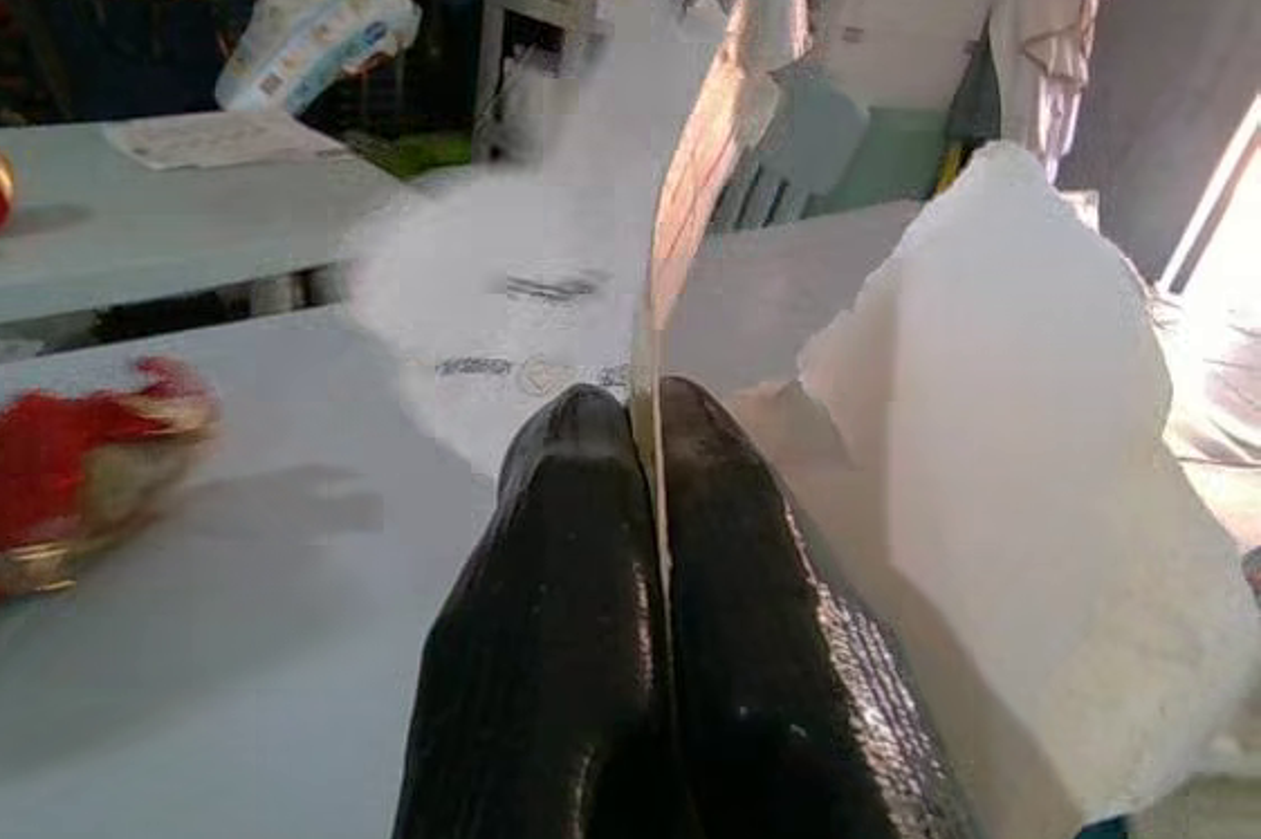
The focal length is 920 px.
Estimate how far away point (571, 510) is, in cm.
6.8
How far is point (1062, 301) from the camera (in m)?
0.104
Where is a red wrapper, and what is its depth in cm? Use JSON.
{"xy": [61, 476], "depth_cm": 19.7}
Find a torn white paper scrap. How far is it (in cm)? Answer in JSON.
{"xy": [1008, 510], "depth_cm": 9.5}
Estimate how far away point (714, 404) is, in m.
0.097
